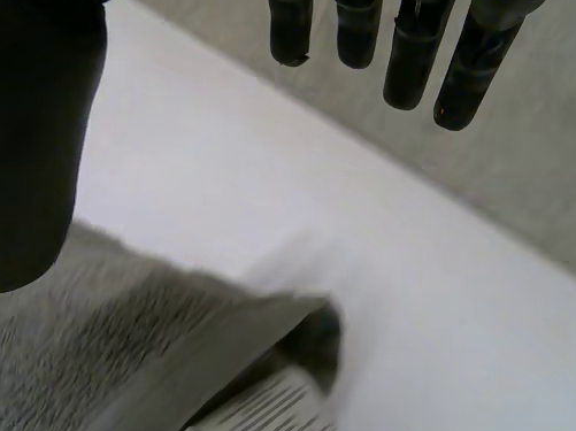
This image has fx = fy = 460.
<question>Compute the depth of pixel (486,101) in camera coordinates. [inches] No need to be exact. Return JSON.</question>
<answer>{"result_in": 21}</answer>
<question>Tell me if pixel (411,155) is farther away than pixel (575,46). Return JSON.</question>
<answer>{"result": true}</answer>
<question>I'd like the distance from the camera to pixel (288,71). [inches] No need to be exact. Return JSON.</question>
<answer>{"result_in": 26}</answer>
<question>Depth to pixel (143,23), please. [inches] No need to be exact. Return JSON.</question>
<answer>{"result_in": 26}</answer>
